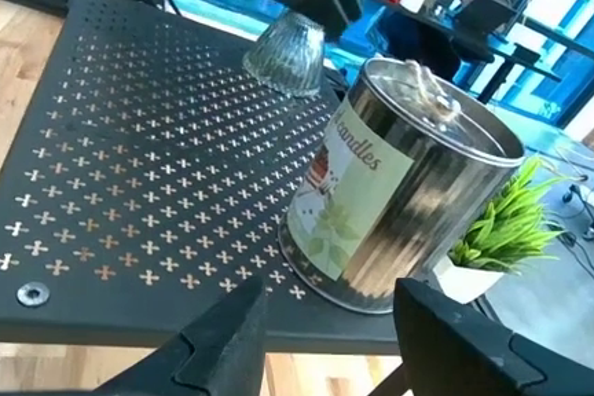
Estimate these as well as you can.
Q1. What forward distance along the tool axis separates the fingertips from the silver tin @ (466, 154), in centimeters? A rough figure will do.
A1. 6 cm

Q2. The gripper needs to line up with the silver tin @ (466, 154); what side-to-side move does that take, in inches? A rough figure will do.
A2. right by 2 in

